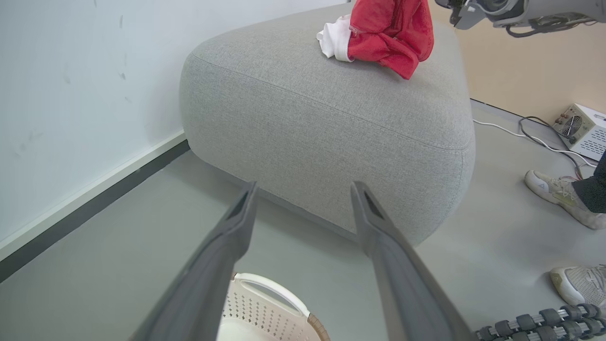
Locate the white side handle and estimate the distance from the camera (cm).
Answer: (274, 284), 30.4 cm
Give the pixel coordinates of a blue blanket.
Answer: I don't see a blue blanket.
